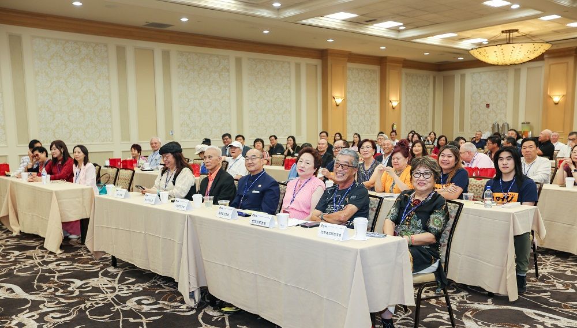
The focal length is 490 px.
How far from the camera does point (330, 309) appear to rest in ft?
8.96

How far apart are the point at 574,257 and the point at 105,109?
896 cm

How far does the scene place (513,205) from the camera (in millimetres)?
3961

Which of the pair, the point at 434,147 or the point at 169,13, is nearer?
the point at 169,13

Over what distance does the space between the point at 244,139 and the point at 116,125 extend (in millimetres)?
3364

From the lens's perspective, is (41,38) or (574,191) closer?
(574,191)

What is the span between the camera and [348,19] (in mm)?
10969

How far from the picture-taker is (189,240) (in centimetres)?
374

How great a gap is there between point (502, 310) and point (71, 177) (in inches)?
214

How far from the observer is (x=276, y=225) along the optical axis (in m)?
3.21

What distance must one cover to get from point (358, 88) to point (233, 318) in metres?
12.6

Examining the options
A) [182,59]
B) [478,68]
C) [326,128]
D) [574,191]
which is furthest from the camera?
[478,68]

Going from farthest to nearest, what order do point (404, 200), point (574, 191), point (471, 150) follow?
point (471, 150) > point (574, 191) > point (404, 200)

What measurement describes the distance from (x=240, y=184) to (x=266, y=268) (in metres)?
1.54

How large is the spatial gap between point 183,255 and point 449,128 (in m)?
16.1

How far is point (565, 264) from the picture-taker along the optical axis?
16.0ft

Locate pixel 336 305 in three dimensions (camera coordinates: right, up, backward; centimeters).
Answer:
(27, -79, -270)

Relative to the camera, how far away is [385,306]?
2764mm

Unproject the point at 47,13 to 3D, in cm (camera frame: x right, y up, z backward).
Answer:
(-461, 287, -927)

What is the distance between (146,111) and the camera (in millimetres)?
10969

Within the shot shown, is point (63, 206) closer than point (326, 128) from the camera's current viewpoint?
Yes

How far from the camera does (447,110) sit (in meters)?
18.2

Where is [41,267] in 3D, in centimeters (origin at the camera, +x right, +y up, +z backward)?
(-254, -107, -498)
